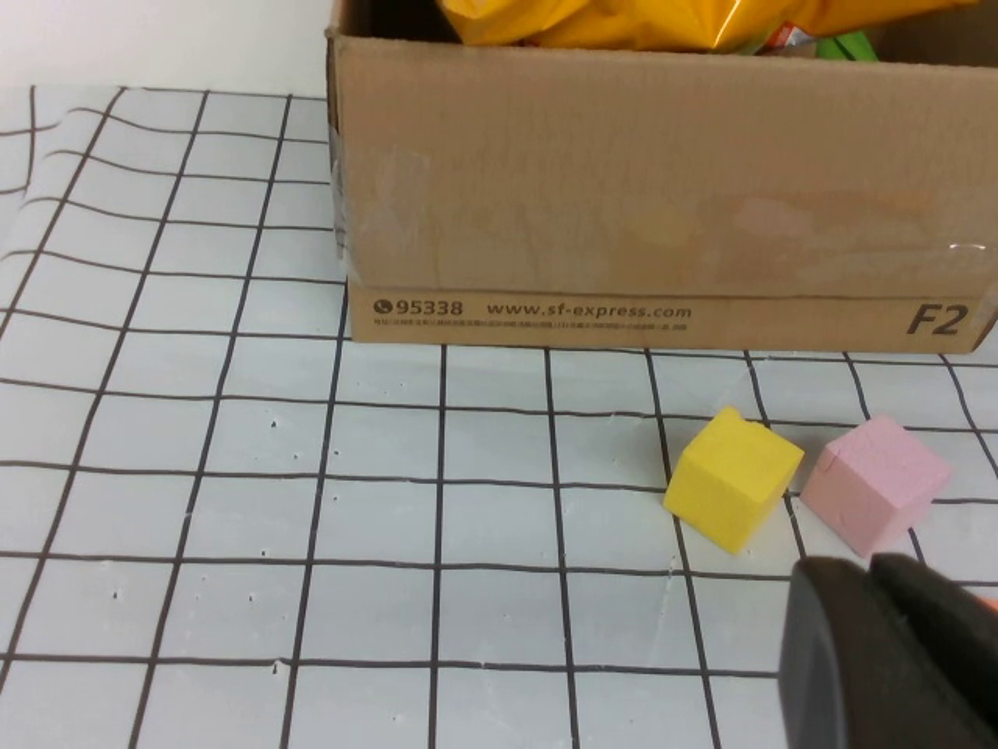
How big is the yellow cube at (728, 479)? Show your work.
Actual size: about 4.9 cm
Edge pixels: (695, 527), (764, 428)
Size in the image = sqrt((764 - 695)^2 + (527 - 428)^2) = 121 px
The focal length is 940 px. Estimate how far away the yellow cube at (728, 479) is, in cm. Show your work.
Distance = focal length * actual size / size in the image = 940 * 4.9 / 121 = 38.1 cm
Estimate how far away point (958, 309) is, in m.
0.451
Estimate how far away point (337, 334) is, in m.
0.454
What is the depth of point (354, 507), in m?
0.386
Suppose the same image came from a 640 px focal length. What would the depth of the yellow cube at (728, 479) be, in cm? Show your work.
Distance = focal length * actual size / size in the image = 640 * 4.9 / 121 = 25.9 cm
